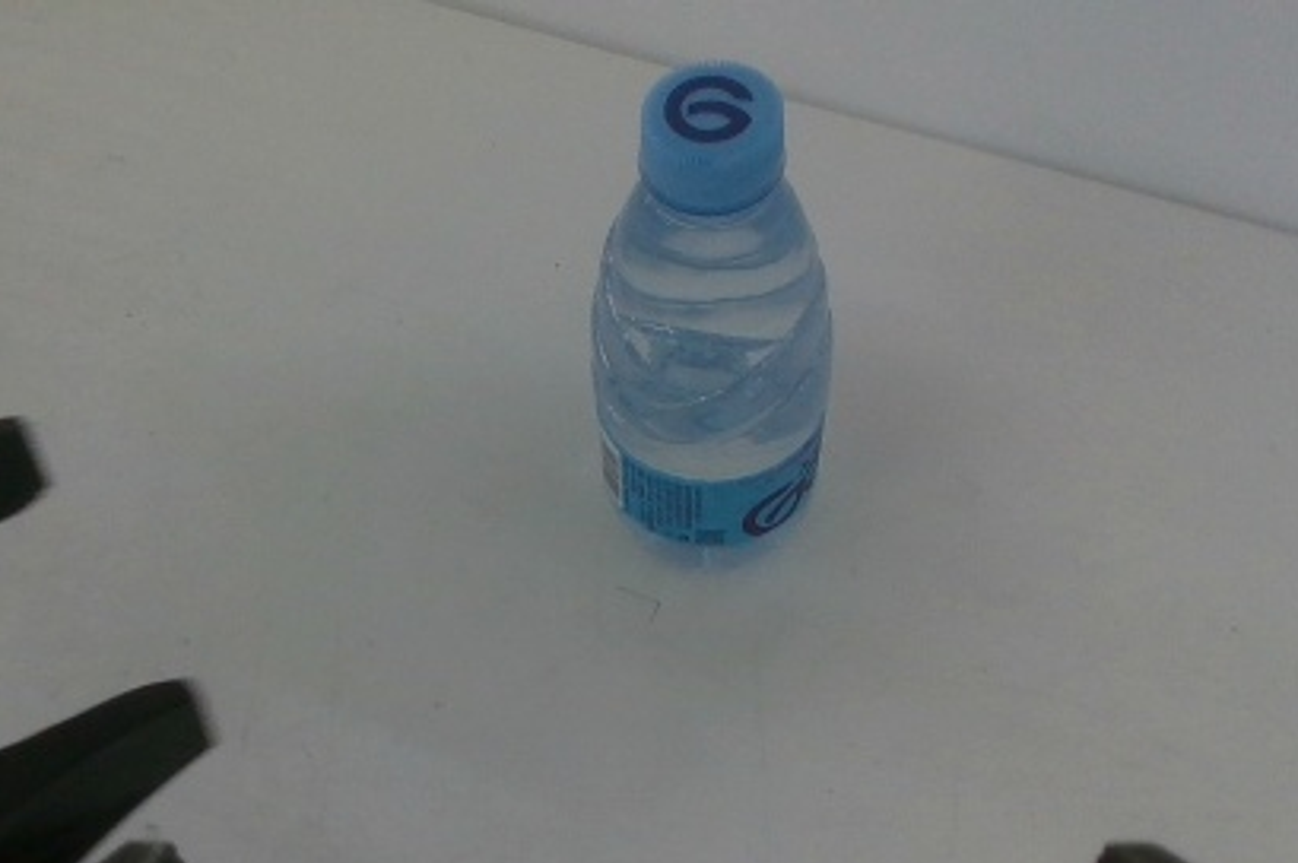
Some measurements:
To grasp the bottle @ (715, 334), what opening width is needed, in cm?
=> About 6.0 cm.
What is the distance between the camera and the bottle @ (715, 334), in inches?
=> 14.0 in, roughly.
